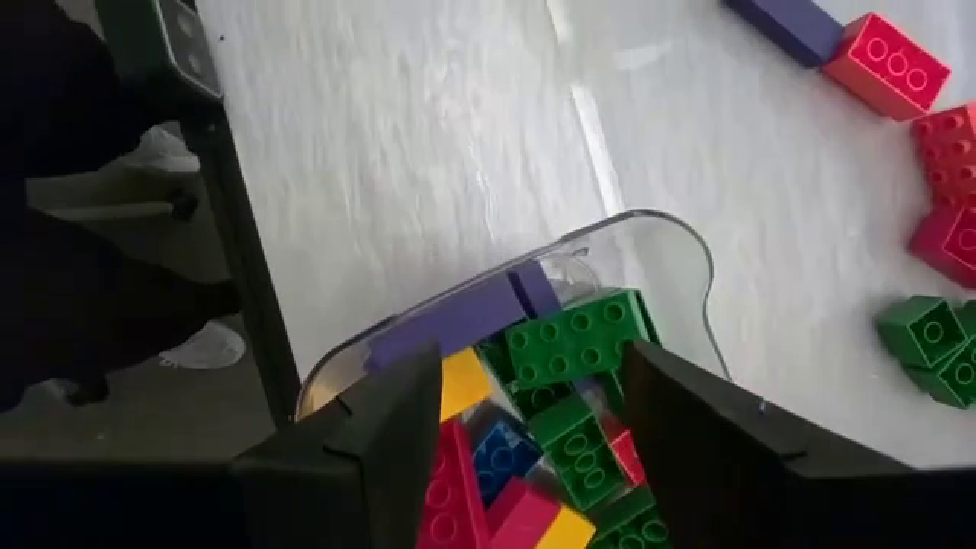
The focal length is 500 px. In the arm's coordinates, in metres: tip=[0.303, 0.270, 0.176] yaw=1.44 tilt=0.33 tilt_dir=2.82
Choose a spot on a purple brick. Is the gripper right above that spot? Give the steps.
Purple brick: at (458, 316)
Where the gripper would land: (490, 299)
Offset right in the image ≈ -0.016 m
Offset up in the image ≈ -0.008 m
Image right, in the arm's axes = (cos(yaw), sin(yaw)) = (cos(1.44), sin(1.44)) = (0.130, 0.991)
Image up, in the arm's axes = (-sin(yaw), cos(yaw)) = (-0.991, 0.130)
Move = offset right × image right + offset up × image up = -0.016 × (0.130, 0.991) + (-0.008) × (-0.991, 0.130) = (0.006, -0.017) m
Target = tip + move = (0.303, 0.270) + (0.006, -0.017) = (0.309, 0.253) m
Length of the move = √(0.006² + (-0.017)²) = 0.018 m
Lined up (within 0.02 m)? 0.018 < 0.02, so yes
